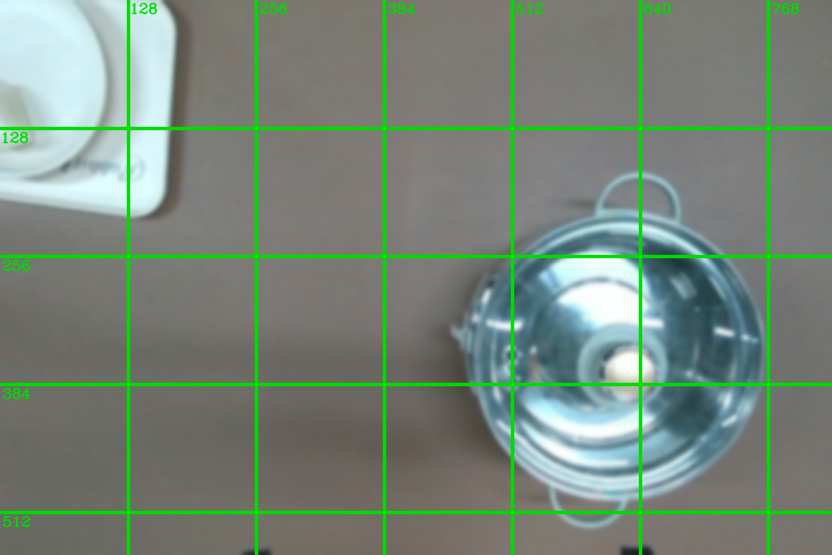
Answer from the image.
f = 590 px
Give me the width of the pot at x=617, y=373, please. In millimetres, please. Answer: 243
